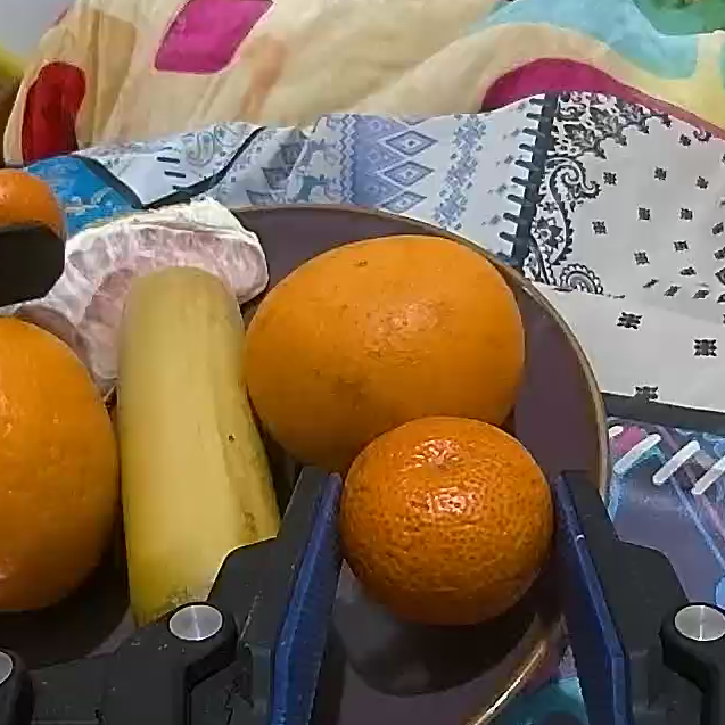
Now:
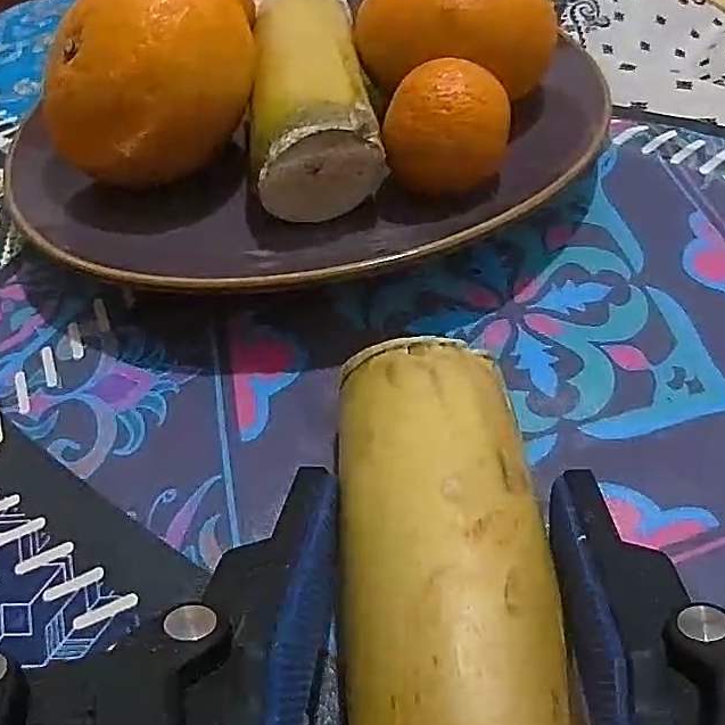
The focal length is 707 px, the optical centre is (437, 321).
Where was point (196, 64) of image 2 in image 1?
[21, 517]
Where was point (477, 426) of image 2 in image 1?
out of view
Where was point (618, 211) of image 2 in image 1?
hidden
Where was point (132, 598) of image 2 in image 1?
out of view
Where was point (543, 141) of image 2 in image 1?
hidden
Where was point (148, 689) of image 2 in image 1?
on the gripper
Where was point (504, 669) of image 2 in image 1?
out of view
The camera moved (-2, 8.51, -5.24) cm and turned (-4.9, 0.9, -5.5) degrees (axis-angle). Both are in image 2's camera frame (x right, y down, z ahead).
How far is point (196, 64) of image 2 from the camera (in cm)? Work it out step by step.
Match in image 1: (21, 517)
Lens distortion: too large to triangulate
Estimated depth ≈ 16.5 cm
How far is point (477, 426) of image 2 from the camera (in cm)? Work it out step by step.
Match in image 1: out of view, so can't triangulate
Estimated depth ≈ 11.6 cm
